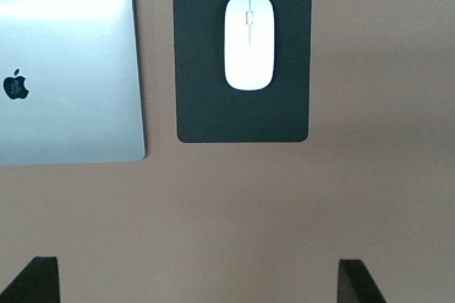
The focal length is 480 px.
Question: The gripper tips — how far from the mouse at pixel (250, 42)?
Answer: roughly 0.424 m

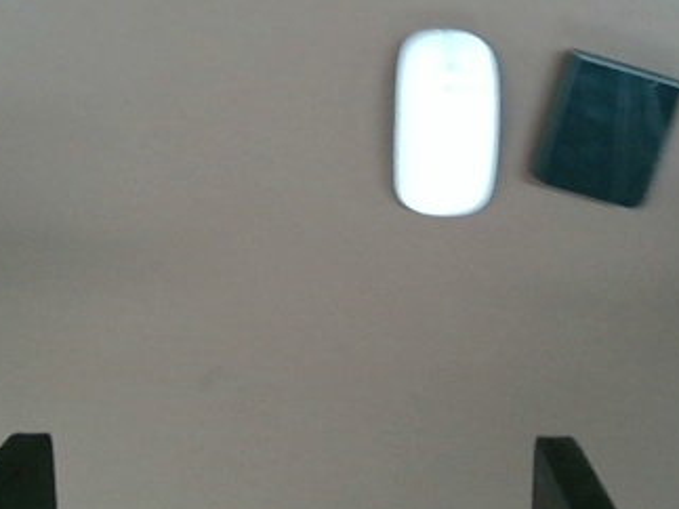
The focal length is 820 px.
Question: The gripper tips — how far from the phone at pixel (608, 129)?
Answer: roughly 0.385 m

